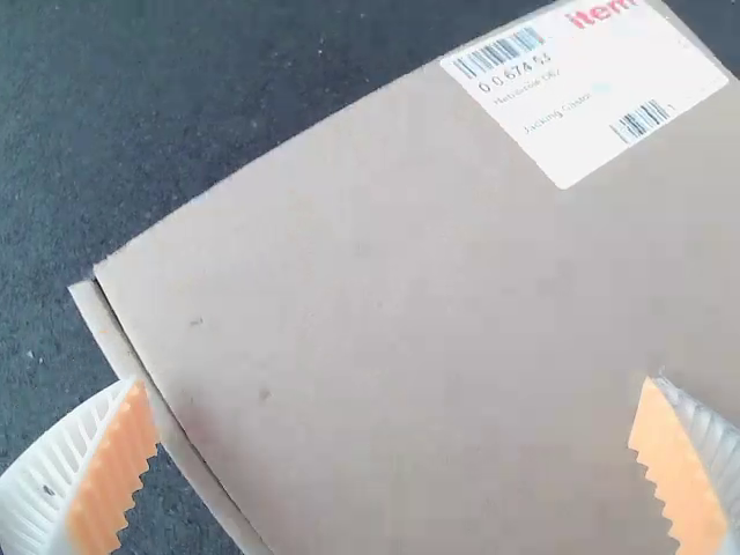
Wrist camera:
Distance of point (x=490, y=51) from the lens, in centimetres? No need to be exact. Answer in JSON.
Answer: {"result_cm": 17}
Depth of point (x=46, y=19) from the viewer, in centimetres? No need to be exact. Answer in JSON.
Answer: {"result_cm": 25}
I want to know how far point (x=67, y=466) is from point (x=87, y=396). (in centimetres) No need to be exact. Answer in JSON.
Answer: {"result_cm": 12}
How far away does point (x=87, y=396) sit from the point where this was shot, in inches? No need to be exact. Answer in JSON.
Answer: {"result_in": 8}
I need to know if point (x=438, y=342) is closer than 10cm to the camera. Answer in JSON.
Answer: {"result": false}
